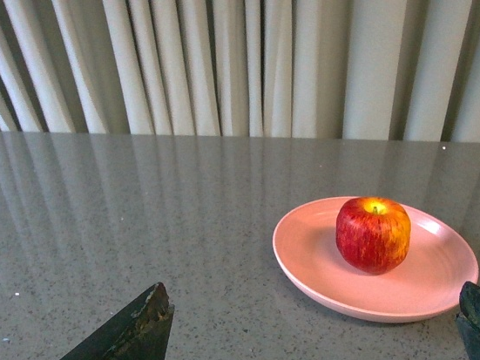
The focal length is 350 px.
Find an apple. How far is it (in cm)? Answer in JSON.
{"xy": [373, 231], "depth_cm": 30.4}
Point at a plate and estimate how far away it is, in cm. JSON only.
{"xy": [421, 289], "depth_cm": 31.8}
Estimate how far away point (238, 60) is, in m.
0.65
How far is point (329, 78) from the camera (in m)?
0.67
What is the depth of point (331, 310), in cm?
29.9
